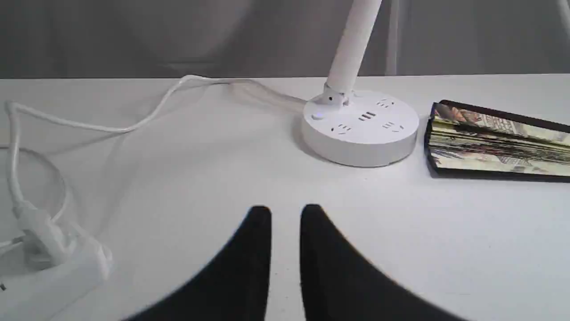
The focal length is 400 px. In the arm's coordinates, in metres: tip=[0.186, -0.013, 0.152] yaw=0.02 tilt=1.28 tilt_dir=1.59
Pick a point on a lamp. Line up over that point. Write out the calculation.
Lamp: pixel (360, 129)
Going straight down, the gripper lands: below the picture
Error right in the picture ≈ 0.095 m
Error up in the picture ≈ 0.298 m
Picture right, in the arm's axes = (cos(yaw), sin(yaw)) = (cos(0.02), sin(0.02)) = (1.000, 0.020)
Picture up, in the arm's axes = (-sin(yaw), cos(yaw)) = (-0.020, 1.000)
Move = error right × picture right + error up × picture up = 0.095 × (1.000, 0.020) + 0.298 × (-0.020, 1.000) = (0.089, 0.300) m
Goal = tip + move = (0.186, -0.013) + (0.089, 0.300) = (0.275, 0.287) m
Distance to move = √(0.089² + 0.300²) = 0.313 m
Lined up already (within 0.02 m)? 0.313 ≥ 0.02, so no
